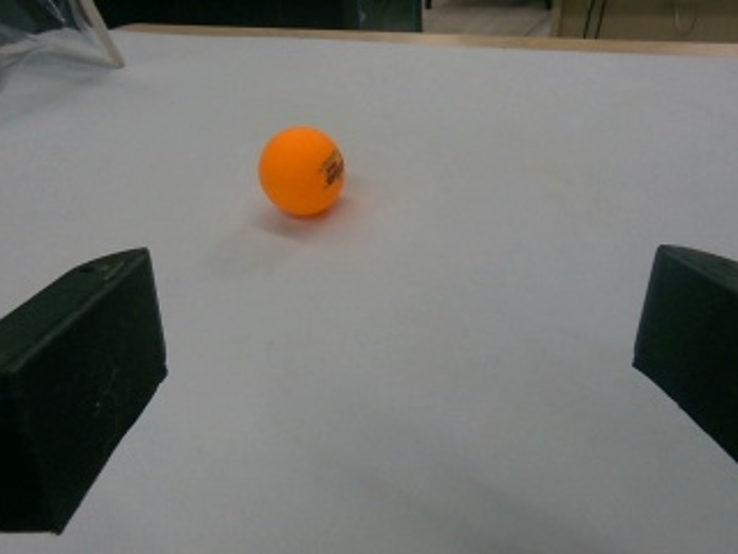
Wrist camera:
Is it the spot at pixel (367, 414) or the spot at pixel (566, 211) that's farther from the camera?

the spot at pixel (566, 211)

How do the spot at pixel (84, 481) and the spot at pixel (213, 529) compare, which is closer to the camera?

the spot at pixel (84, 481)

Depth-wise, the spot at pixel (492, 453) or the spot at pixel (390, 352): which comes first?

the spot at pixel (492, 453)

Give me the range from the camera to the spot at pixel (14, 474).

2.3in

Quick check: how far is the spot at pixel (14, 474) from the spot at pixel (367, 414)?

4.1in

